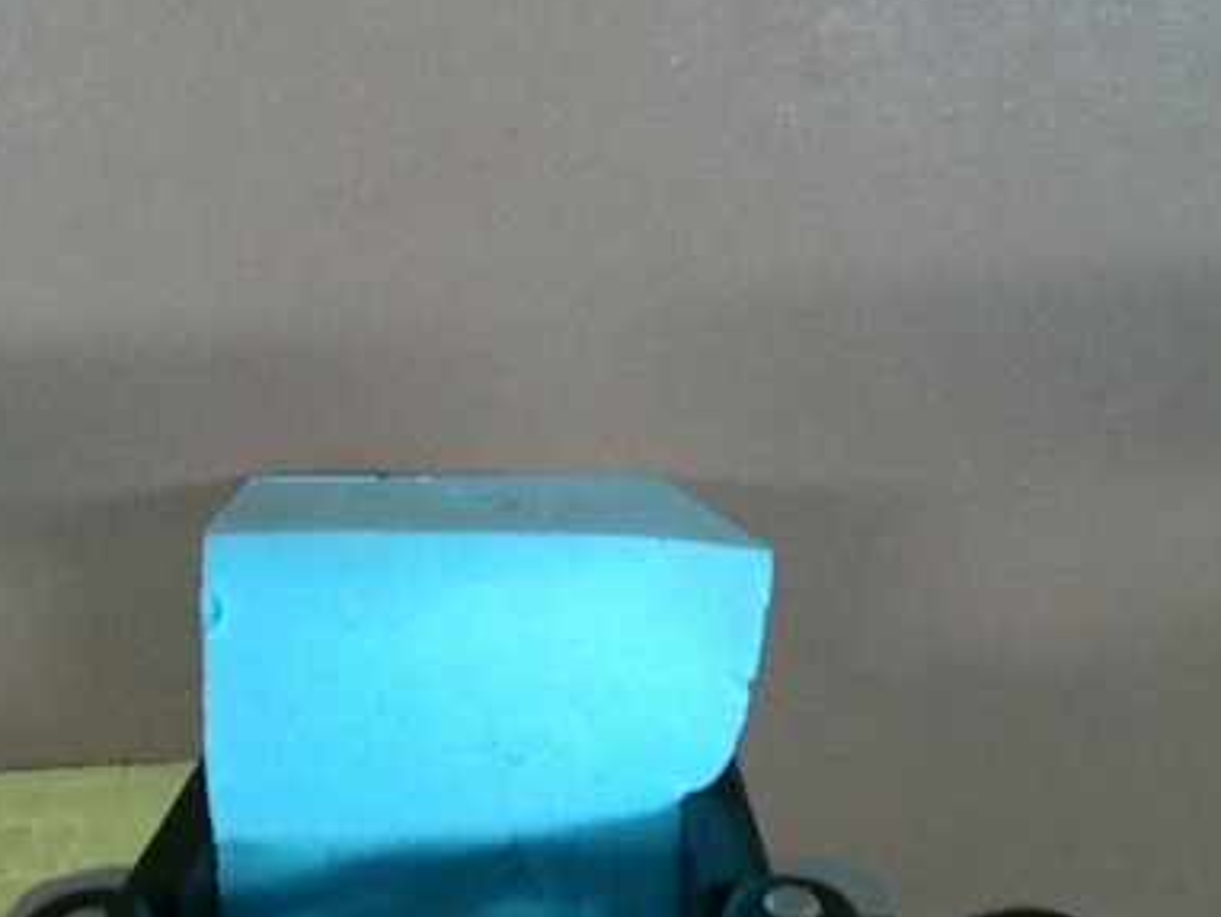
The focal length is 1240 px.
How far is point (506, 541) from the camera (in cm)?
12.7
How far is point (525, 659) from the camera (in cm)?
12.7
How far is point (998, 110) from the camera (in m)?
0.187
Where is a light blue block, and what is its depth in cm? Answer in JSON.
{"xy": [474, 682], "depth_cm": 12.6}
